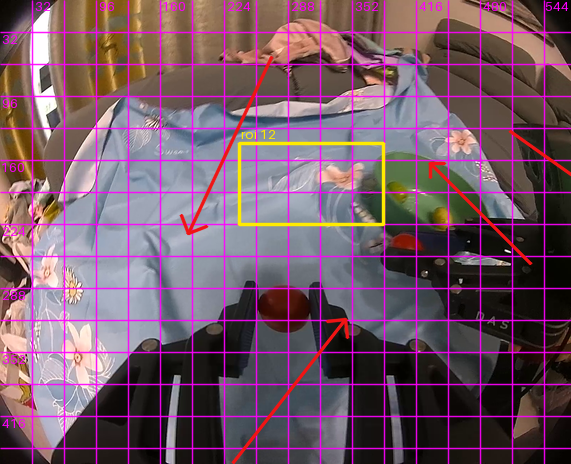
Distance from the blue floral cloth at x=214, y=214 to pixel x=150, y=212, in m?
0.121
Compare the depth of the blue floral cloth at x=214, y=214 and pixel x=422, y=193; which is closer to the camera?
blue floral cloth at x=214, y=214
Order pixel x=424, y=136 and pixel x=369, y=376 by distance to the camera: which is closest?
pixel x=369, y=376
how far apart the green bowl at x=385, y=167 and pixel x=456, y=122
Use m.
0.561
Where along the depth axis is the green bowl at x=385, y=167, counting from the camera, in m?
0.324
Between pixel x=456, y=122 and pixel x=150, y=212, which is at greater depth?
pixel x=456, y=122
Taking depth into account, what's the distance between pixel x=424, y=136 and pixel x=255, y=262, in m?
0.685
